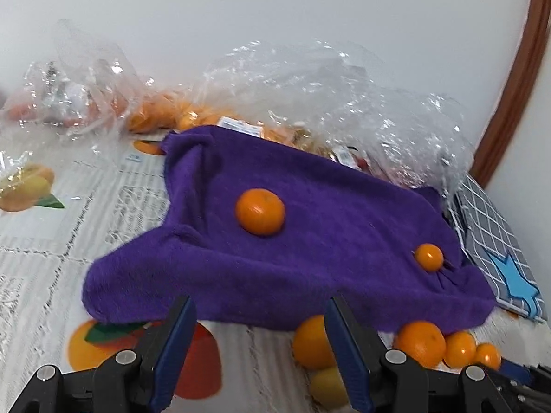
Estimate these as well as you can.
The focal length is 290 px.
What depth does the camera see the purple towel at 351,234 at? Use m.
About 0.287 metres.
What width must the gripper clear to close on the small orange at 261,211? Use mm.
About 40 millimetres.
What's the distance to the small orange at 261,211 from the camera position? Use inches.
About 8.7 inches.
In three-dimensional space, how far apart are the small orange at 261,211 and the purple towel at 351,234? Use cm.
About 11.6 centimetres.
